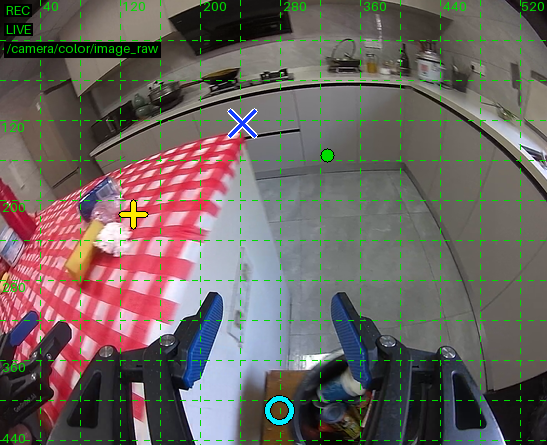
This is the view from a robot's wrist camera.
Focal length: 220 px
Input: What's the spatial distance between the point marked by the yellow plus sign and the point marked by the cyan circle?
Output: Roughly 57.9 cm.
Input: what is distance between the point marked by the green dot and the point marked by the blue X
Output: Roughly 71.4 cm.
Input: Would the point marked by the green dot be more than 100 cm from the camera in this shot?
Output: Yep.
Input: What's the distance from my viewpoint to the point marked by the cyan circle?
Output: Roughly 42.2 cm.
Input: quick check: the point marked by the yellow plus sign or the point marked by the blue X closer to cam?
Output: The point marked by the yellow plus sign.
